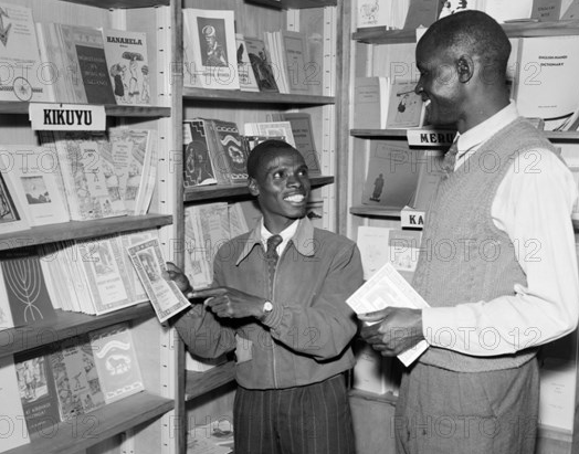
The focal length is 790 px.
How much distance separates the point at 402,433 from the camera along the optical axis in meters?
2.22

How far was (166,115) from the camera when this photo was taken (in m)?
2.70

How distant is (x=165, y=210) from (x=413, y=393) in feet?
3.65

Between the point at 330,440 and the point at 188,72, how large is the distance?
57.6 inches

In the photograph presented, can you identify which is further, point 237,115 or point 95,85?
point 237,115

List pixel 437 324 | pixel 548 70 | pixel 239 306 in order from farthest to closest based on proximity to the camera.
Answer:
pixel 548 70 → pixel 239 306 → pixel 437 324

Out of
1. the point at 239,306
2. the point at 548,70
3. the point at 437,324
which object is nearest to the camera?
the point at 437,324

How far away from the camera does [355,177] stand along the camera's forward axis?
12.4 ft

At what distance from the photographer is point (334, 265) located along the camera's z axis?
2637 millimetres

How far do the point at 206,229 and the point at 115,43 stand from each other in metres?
0.83

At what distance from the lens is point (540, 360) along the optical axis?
3401mm

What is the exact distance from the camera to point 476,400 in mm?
2031

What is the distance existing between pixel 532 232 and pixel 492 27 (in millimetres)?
582

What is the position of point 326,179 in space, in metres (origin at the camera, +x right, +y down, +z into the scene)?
(0.17, -0.22, 3.64)

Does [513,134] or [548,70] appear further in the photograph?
[548,70]

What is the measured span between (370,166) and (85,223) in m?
1.67

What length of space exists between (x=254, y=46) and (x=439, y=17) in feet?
2.72

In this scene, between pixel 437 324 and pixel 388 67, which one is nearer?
pixel 437 324

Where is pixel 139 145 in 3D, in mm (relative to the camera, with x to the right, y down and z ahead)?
(-519, -283, 2722)

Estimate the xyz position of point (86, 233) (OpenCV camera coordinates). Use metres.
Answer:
(-0.63, 0.02, 2.45)

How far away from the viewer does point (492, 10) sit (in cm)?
335

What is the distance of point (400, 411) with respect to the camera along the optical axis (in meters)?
2.24

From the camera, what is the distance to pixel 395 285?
84.8 inches
